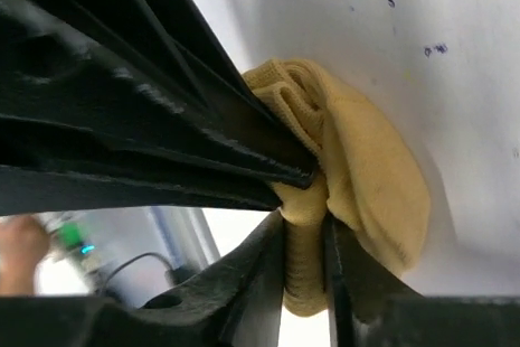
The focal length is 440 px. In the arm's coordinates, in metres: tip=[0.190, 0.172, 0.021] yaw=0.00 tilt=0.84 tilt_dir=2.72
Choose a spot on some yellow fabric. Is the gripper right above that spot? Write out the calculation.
Yellow fabric: pixel (370, 184)
Where the gripper would land: (332, 202)
Offset right in the image ≈ 0.030 m
Offset up in the image ≈ 0.032 m
Image right, in the arm's axes = (cos(yaw), sin(yaw)) = (cos(0.00), sin(0.00)) = (1.000, 0.000)
Image up, in the arm's axes = (-sin(yaw), cos(yaw)) = (0.000, 1.000)
Move = offset right · image right + offset up · image up = 0.030 · (1.000, 0.000) + 0.032 · (0.000, 1.000) = (0.030, 0.032) m
New position = tip + move = (0.190, 0.172) + (0.030, 0.032) = (0.220, 0.204) m
Distance to move = √(0.030² + 0.032²) = 0.044 m
Lined up (within 0.02 m)? 0.044 ≥ 0.02, so no
